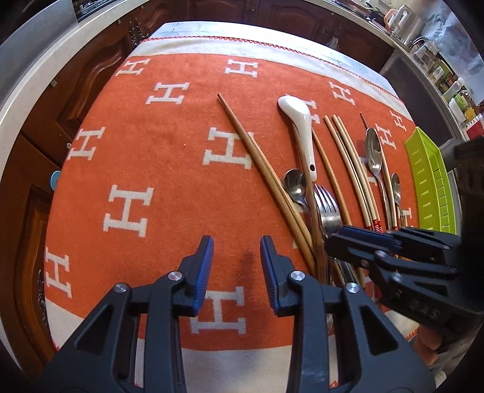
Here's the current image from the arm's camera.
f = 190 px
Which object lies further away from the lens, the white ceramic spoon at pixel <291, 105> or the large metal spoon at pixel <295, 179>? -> The white ceramic spoon.
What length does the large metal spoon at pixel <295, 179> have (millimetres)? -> 33 millimetres.
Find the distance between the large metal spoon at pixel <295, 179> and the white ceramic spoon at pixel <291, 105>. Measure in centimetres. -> 9.7 centimetres.
